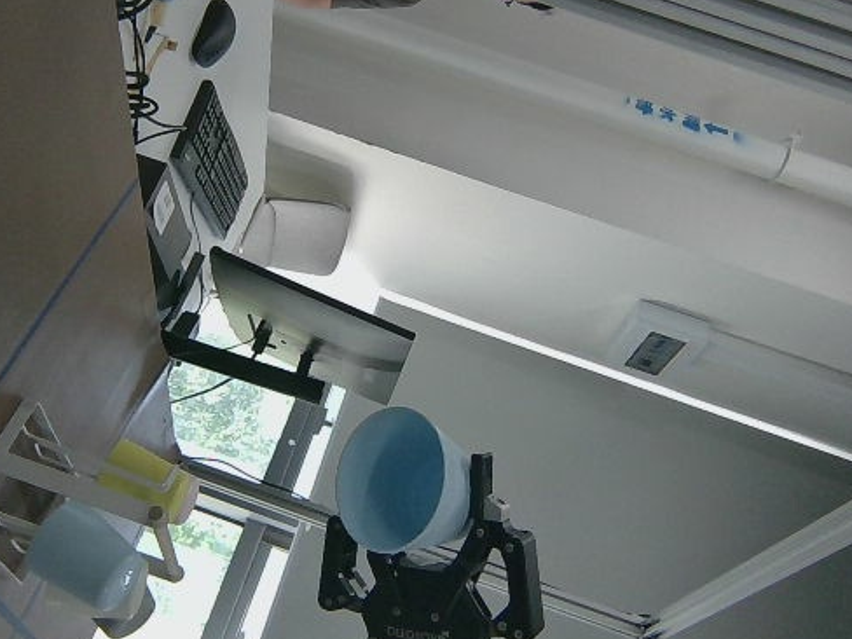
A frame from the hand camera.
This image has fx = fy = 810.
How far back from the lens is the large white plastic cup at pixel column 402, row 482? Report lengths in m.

0.541 metres.

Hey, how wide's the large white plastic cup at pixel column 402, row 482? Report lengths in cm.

8.3 centimetres.

